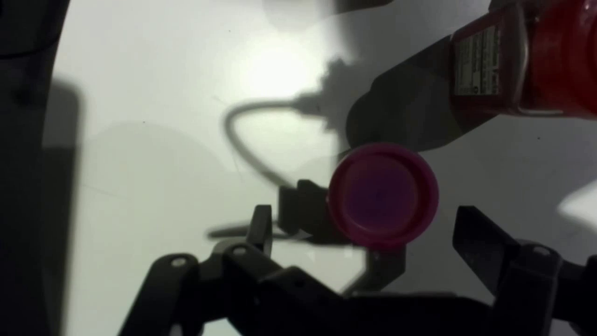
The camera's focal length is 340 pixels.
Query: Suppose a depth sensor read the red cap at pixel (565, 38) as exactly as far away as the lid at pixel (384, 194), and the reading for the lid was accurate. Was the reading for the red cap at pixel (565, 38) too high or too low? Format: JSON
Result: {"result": "too high"}
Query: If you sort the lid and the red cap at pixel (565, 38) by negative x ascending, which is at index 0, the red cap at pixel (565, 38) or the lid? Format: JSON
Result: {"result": "the red cap"}
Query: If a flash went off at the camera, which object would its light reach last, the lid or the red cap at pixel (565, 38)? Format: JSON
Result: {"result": "the lid"}
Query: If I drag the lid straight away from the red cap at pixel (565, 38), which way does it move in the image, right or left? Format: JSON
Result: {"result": "left"}
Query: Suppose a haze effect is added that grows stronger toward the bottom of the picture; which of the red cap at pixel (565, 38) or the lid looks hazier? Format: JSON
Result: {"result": "the lid"}
